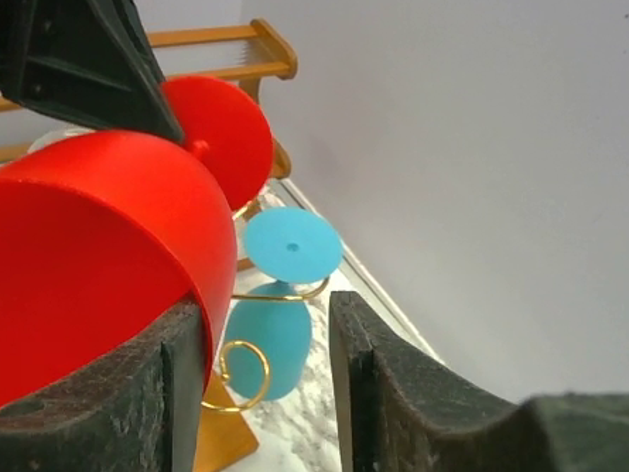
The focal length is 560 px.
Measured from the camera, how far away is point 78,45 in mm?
257

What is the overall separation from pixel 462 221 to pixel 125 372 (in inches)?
26.06

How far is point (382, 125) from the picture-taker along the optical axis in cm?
77.6

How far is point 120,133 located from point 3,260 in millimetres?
52

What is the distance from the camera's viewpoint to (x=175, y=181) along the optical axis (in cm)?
16.0

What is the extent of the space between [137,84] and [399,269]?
62.1cm

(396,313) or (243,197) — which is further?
(396,313)

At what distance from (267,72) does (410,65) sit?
18.1 cm

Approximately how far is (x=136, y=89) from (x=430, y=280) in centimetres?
59.7

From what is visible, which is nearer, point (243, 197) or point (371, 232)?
point (243, 197)

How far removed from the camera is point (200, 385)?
12.7 centimetres

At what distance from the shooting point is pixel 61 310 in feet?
0.546

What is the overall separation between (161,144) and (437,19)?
0.559 metres

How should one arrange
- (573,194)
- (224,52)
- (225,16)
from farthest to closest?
(225,16) > (224,52) > (573,194)

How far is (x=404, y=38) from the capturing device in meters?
0.698

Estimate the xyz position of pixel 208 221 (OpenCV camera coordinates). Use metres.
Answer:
(-0.031, -0.004, 0.162)

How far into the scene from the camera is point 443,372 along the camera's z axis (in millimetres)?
91

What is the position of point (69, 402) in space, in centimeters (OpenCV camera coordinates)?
(-3.4, 2.3, 7.6)

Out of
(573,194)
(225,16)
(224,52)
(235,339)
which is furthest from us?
(225,16)

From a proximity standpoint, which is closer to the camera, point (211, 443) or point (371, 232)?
point (211, 443)

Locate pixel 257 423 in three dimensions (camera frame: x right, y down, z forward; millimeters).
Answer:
(-69, 228, 677)

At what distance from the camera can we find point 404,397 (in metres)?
0.077

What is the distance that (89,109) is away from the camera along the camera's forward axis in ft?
0.883
